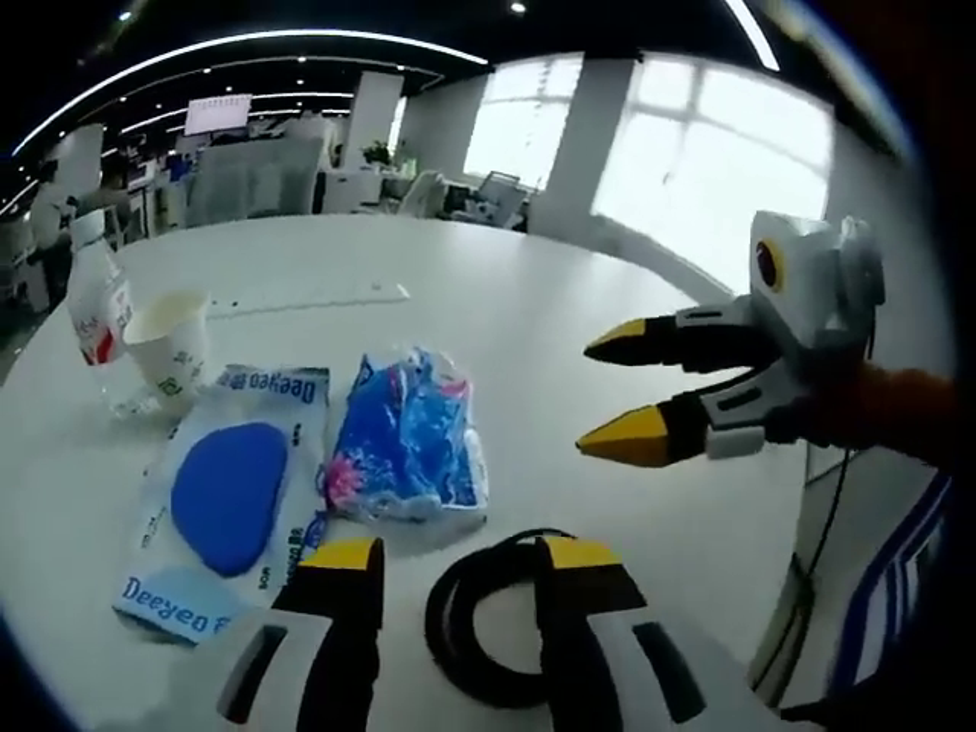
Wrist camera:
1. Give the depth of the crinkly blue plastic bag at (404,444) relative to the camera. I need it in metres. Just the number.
0.206
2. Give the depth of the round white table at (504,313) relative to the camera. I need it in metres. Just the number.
0.425
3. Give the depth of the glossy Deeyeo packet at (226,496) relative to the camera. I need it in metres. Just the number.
0.160
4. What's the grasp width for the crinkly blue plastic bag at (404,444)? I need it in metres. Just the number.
0.100
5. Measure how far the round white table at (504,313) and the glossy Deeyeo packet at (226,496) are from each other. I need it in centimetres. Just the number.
37.6
